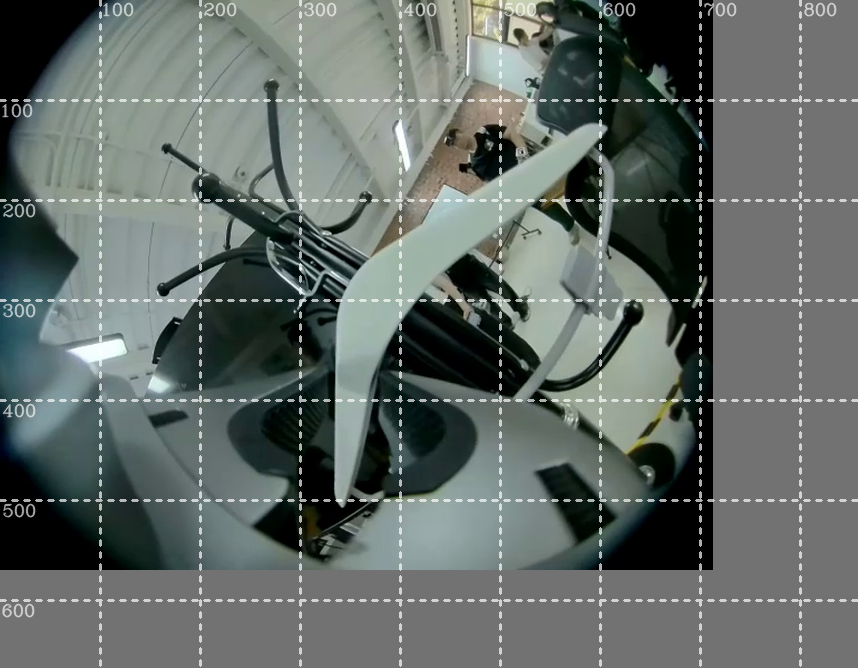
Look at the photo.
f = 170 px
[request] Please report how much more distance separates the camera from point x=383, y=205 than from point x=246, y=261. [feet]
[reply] around 10.4 feet
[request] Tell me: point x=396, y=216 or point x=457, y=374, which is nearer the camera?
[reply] point x=457, y=374
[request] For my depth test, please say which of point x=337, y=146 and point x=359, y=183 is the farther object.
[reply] point x=359, y=183
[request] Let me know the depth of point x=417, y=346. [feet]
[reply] around 0.5 feet
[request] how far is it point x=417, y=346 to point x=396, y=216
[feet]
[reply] around 12.8 feet
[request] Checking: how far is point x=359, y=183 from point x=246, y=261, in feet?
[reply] around 9.2 feet
